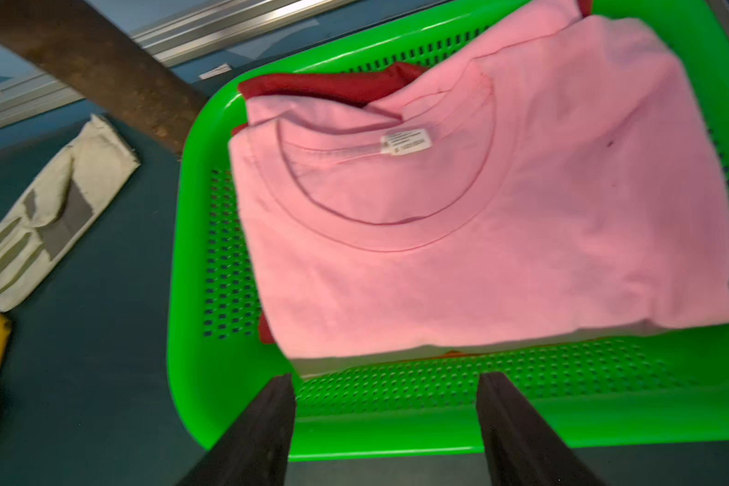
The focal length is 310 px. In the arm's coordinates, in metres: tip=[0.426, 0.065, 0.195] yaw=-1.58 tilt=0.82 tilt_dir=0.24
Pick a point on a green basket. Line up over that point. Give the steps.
Green basket: at (725, 382)
Where the gripper would land: (430, 363)
Gap right in the picture ≈ 0.148 m
Gap up in the picture ≈ -0.002 m
Picture right, in the arm's axes = (cos(yaw), sin(yaw)) = (cos(-1.58), sin(-1.58)) = (-0.009, -1.000)
Picture up, in the arm's axes = (-sin(yaw), cos(yaw)) = (1.000, -0.009)
Move = gap right × picture right + gap up × picture up = 0.148 × (-0.009, -1.000) + (-0.002) × (1.000, -0.009) = (-0.003, -0.148) m
Target = tip + move = (0.426, 0.065) + (-0.003, -0.148) = (0.423, -0.083) m
Distance to move = √((-0.003)² + (-0.148)²) = 0.148 m
Lined up to begin with (within 0.02 m)? 0.148 ≥ 0.02, so no
